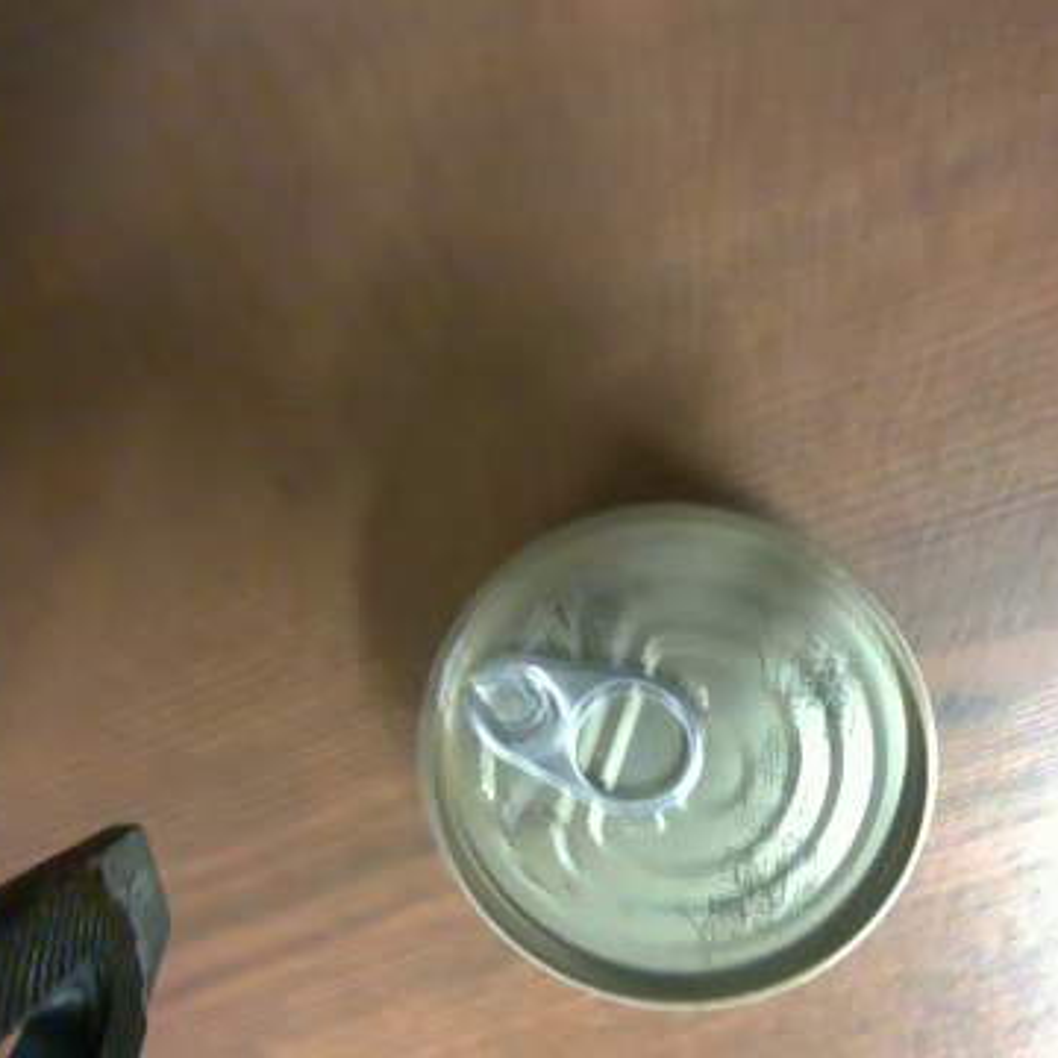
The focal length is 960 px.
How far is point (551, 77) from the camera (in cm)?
17.0
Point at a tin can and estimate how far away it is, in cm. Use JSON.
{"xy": [680, 747], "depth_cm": 14.7}
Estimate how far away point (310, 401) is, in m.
0.177
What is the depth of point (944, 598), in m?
0.174
